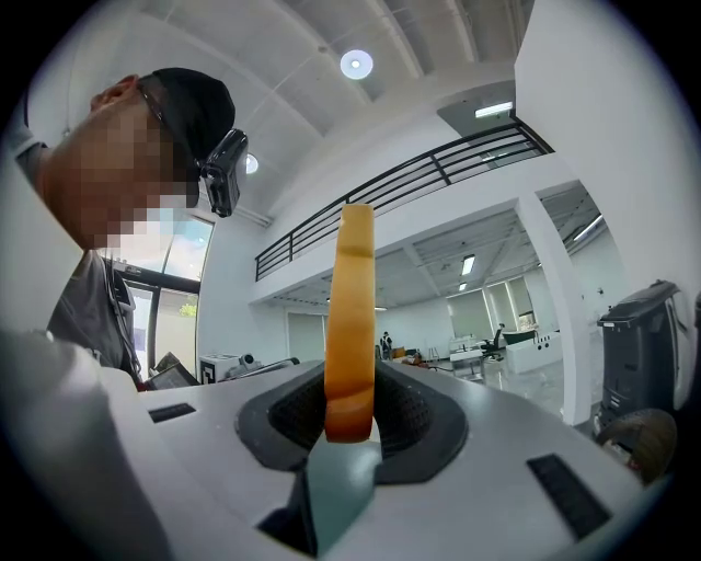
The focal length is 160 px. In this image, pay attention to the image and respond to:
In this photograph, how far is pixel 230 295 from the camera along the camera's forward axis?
3321 millimetres

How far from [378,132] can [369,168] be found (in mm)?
875

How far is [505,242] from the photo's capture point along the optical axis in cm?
262.2

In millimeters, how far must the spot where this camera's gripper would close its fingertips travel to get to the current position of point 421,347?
6859

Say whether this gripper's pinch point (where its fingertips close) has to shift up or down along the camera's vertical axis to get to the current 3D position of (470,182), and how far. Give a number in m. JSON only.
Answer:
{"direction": "up", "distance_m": 1.128}

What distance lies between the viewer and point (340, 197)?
288.7 centimetres

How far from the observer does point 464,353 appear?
3.203m

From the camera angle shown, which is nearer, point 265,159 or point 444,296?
point 265,159

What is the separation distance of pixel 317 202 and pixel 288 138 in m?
1.906

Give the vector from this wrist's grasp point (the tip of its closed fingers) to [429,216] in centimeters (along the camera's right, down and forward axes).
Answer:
(87.3, -74.8, 158.1)

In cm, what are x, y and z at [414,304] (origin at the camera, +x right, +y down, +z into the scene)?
(250.3, 102.2, 638.1)

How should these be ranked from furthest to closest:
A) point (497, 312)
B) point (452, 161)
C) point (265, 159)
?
point (497, 312) → point (265, 159) → point (452, 161)

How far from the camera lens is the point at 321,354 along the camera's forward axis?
5.215 m

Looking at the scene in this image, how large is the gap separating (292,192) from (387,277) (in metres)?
3.051

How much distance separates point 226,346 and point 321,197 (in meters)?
3.790

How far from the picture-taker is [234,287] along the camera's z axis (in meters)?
3.441

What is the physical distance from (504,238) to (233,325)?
5787 millimetres

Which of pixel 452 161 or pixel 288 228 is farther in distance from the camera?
pixel 288 228

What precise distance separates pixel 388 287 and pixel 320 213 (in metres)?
2.545

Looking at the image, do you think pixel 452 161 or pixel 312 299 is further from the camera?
pixel 312 299

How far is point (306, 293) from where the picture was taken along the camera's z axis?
417.3 cm

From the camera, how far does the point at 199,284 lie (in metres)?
2.940

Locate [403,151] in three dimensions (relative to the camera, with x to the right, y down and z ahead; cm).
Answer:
(86.9, -214.9, 233.7)

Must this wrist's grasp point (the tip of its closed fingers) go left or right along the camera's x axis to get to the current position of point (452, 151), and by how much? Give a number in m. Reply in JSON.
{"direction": "right", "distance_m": 1.445}

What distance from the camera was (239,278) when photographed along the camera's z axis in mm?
3574

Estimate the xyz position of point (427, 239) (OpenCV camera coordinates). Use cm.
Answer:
(115.9, -60.4, 238.4)

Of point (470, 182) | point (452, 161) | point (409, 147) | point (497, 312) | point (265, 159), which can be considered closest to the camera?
point (470, 182)
